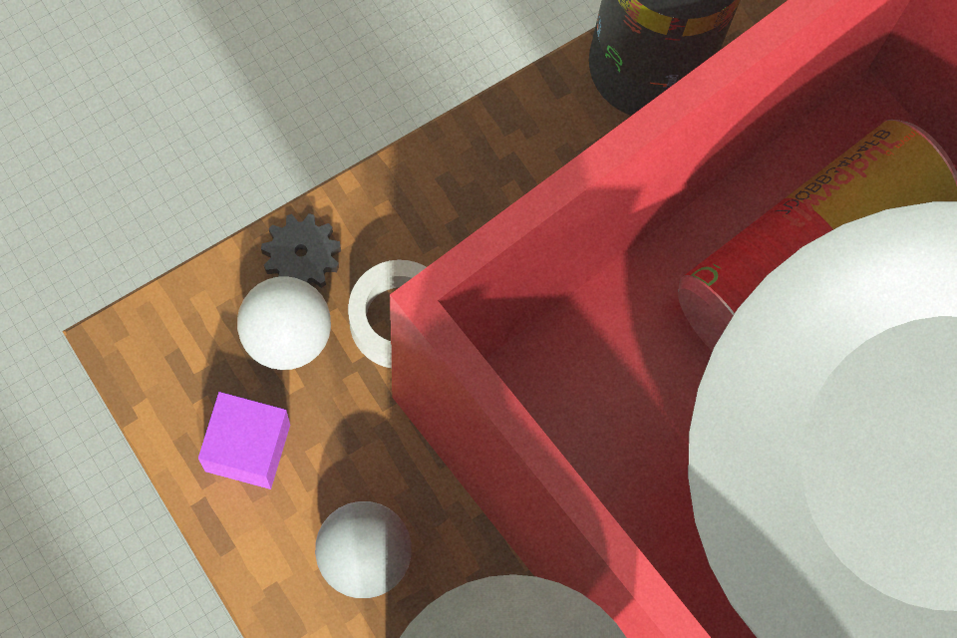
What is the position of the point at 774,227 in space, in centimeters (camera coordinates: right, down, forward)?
(13.4, -4.1, 83.4)

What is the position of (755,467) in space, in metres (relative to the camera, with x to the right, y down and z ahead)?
(0.109, 0.058, 0.723)

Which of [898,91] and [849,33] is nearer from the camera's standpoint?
[849,33]

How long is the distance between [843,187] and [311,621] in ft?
1.021

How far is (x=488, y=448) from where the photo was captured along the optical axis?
2.378ft

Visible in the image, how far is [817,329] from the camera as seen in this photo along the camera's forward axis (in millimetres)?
722

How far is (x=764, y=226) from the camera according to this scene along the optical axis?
0.838 m

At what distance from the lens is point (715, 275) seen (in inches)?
32.53

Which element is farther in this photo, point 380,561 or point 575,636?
point 380,561

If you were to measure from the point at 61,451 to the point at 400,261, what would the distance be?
100.7 centimetres

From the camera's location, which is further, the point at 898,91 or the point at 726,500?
the point at 898,91

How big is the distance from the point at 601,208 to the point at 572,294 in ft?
0.391

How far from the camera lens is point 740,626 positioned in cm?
83.3

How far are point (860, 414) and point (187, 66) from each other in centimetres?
128.9

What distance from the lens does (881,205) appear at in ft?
2.738

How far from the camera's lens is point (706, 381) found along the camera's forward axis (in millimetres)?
721

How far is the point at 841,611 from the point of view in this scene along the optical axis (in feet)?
2.345
